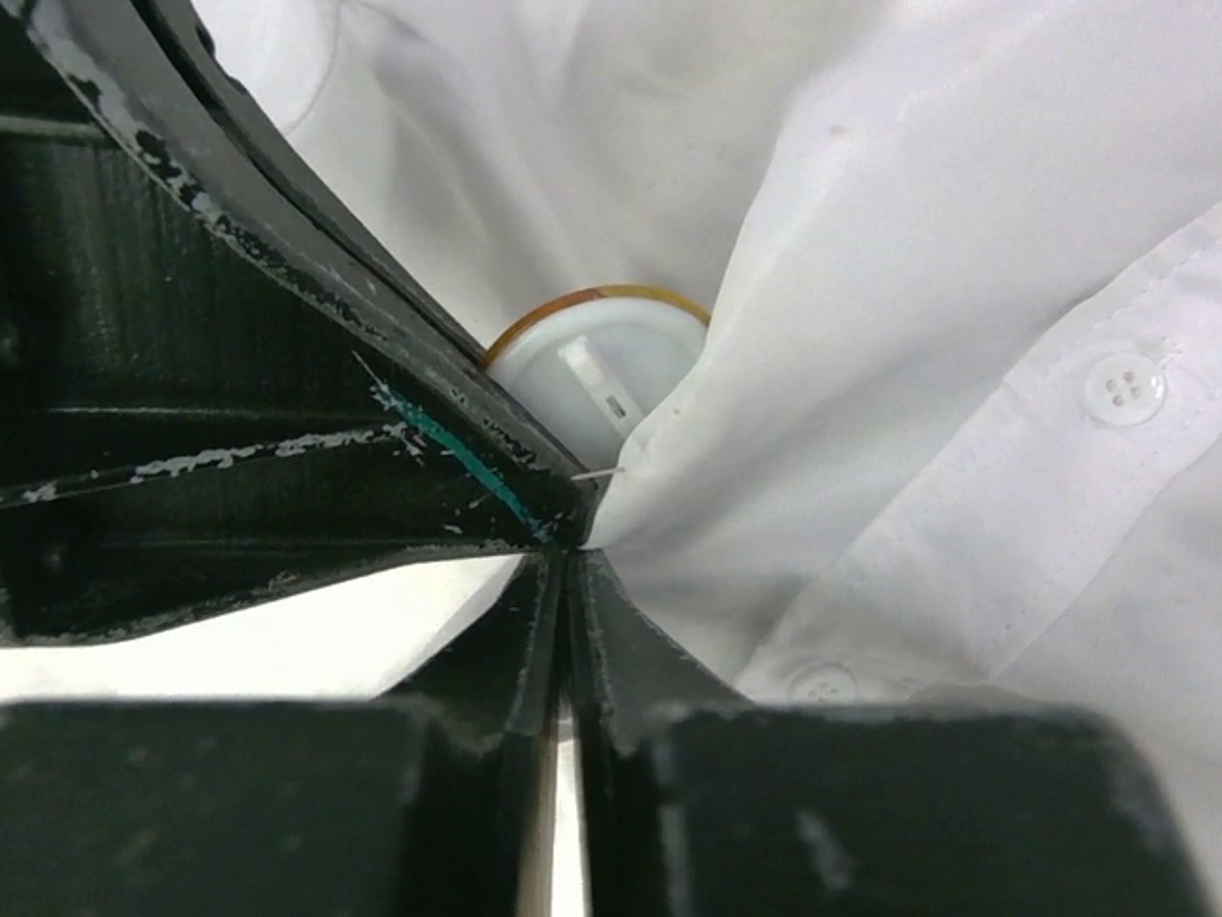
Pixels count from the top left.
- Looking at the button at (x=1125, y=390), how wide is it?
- 0.013 m.
